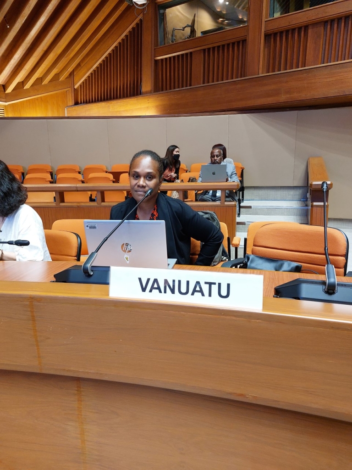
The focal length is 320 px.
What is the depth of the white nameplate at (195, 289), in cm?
59.9
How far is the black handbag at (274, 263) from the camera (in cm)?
142.3
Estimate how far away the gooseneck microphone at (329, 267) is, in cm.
66.4
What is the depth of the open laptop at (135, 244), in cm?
102.4
